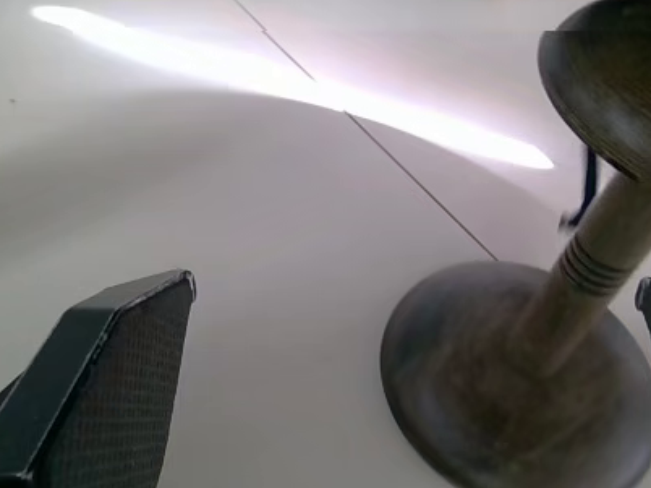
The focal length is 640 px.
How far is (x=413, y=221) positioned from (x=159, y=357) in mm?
262

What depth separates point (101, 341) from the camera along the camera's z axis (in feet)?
0.228

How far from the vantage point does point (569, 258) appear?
0.708ft

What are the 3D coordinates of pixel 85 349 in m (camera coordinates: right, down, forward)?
(-0.026, 0.011, 0.069)

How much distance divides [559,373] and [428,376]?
54 mm

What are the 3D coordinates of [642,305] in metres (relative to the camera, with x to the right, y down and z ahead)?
(0.052, 0.010, 0.105)

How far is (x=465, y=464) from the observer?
23.7cm

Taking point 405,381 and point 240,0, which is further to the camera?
point 240,0

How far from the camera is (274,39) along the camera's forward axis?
17.04 inches

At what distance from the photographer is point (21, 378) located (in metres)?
0.066

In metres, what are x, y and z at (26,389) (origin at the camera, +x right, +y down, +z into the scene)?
(-0.030, 0.015, 0.064)

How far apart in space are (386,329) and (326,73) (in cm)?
19.9

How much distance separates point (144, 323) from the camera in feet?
0.263

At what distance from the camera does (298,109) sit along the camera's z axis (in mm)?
387

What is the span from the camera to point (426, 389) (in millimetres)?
256

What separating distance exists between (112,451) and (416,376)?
0.203m

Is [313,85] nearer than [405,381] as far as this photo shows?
No

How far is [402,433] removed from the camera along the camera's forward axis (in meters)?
0.254

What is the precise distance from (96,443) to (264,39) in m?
0.399
